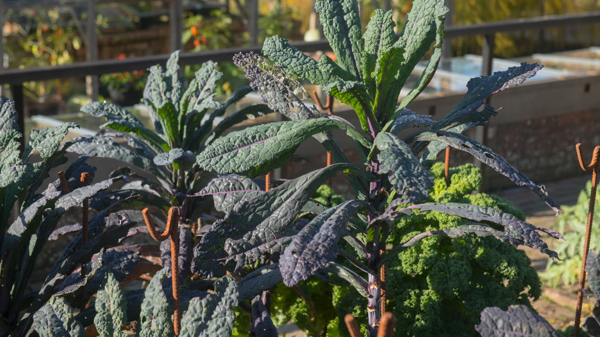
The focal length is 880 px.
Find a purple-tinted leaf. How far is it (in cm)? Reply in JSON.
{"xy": [260, 219], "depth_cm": 158.5}
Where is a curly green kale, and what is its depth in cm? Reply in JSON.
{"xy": [449, 267], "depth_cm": 190.2}
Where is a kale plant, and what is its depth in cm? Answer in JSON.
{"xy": [167, 137], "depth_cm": 200.4}
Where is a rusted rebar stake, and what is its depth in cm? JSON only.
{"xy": [174, 256], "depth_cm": 156.4}
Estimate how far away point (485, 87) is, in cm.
170.1
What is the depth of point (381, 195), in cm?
171.3
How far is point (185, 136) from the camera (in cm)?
200.0
